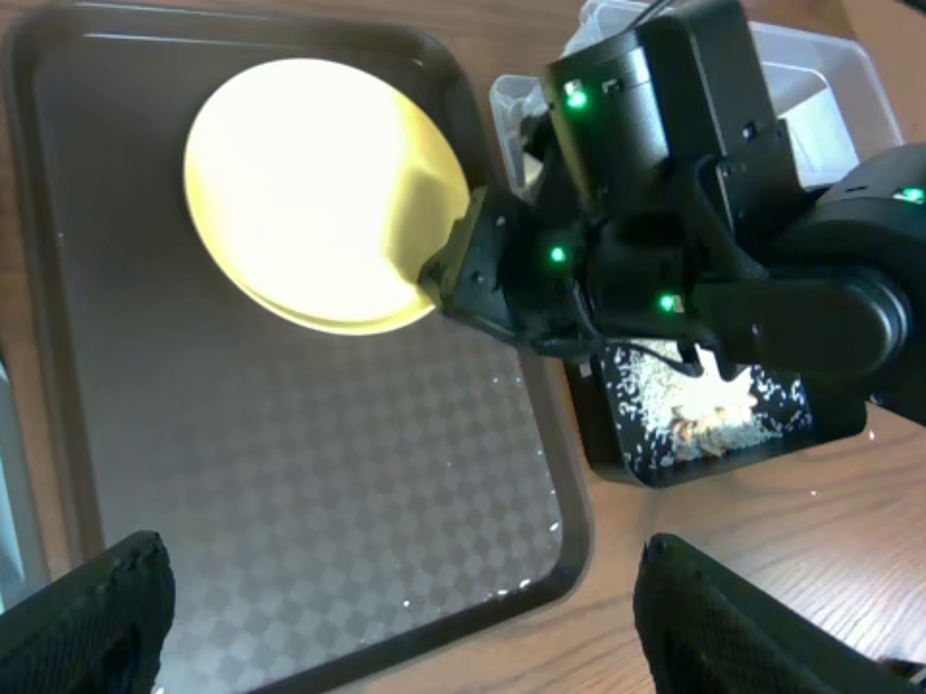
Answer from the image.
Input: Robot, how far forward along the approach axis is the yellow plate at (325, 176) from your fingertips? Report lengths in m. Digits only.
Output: 0.336
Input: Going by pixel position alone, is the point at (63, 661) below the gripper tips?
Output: yes
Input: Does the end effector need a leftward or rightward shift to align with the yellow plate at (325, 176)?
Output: left
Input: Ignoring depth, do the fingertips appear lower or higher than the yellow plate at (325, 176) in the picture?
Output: lower
